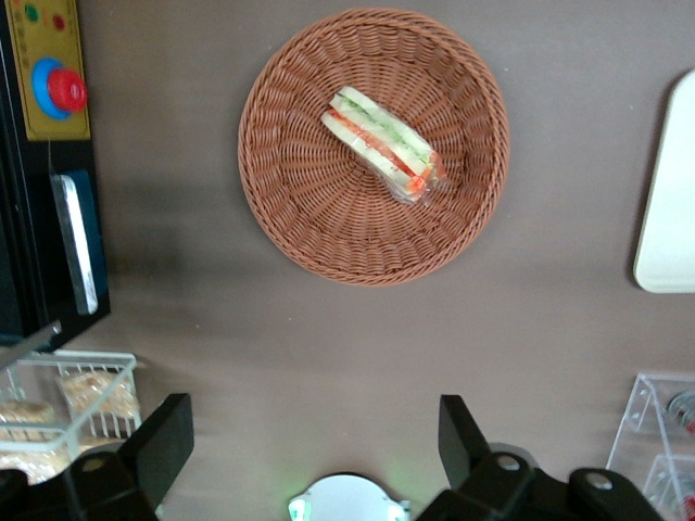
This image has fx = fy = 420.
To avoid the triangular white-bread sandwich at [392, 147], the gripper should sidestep left.
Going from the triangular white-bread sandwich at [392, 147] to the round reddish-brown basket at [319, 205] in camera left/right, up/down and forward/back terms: 3.1 in left, 1.6 in down and 4.6 in forward.
